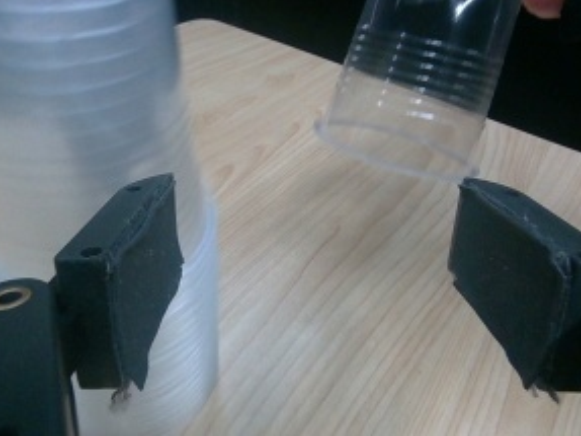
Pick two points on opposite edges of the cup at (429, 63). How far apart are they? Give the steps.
Real span: about 5.2 cm
Endpoints: (353, 41), (495, 83)
Apparent span = sqrt((495 - 353)^2 + (83 - 41)^2) = 148 px
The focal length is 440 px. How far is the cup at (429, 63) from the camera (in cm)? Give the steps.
Depth = focal length * real span / apparent span = 440 * 5.2 / 148 = 15.5 cm
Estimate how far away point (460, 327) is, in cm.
22.8
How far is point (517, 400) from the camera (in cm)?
19.9
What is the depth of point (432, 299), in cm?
24.2
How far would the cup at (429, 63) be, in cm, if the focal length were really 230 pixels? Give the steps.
Depth = focal length * real span / apparent span = 230 * 5.2 / 148 = 8.1 cm
